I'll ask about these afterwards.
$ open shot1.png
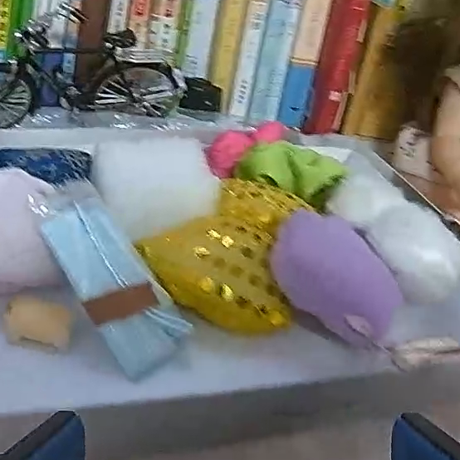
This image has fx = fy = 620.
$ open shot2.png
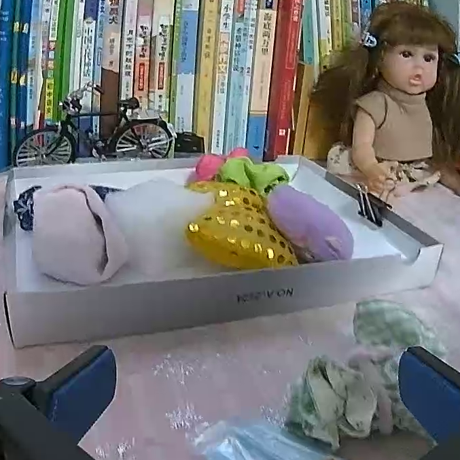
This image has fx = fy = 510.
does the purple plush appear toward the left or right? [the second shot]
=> right
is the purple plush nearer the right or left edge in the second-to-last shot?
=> right
